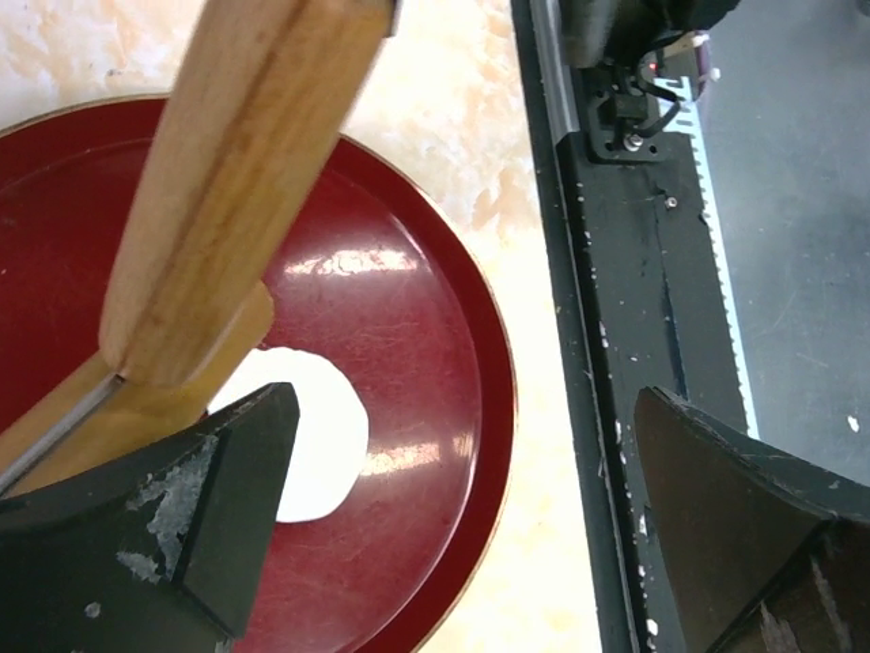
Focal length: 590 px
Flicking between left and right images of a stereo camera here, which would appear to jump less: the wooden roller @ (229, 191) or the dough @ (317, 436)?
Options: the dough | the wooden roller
the dough
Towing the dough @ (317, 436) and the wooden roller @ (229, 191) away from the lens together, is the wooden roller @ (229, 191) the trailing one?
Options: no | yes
yes
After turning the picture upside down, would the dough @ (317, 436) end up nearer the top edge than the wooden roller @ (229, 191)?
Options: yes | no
yes
